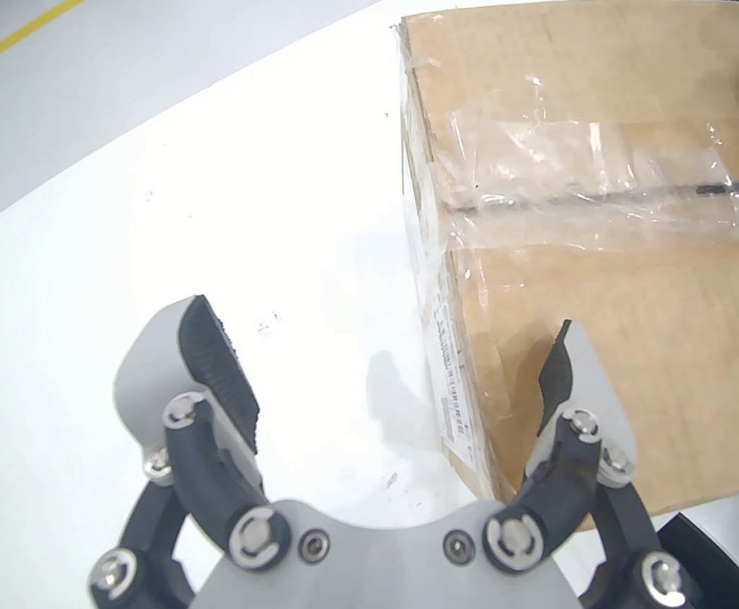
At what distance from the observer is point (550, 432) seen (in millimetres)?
84

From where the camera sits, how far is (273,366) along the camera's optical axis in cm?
29.7

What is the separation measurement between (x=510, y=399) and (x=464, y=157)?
0.100 m

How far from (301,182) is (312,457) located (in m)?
0.256

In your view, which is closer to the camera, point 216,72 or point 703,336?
point 703,336

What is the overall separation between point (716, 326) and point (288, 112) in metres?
0.396

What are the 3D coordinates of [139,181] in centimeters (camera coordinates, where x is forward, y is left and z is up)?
(35.9, 24.1, 12.9)

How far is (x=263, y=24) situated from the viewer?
125.9 centimetres

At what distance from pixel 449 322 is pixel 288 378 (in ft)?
0.613

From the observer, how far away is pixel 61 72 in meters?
1.283

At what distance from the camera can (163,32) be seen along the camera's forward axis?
1.293 m

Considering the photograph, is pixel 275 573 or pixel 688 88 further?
pixel 688 88

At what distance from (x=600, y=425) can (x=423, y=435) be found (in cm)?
20.4

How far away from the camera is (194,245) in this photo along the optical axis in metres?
0.334

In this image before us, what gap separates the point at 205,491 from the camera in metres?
0.068

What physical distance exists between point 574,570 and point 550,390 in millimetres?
239

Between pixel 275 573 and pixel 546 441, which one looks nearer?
pixel 275 573

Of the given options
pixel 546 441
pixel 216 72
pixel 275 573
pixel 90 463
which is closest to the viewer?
pixel 275 573

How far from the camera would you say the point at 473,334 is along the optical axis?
0.417ft

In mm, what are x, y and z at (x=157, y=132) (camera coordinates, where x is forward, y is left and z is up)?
(372, 231, 187)

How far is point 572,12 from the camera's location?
161 mm

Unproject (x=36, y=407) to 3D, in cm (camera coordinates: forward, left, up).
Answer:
(30.6, 30.5, -9.4)

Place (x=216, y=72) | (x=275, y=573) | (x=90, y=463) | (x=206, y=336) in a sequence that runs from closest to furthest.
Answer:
(x=275, y=573) < (x=206, y=336) < (x=90, y=463) < (x=216, y=72)
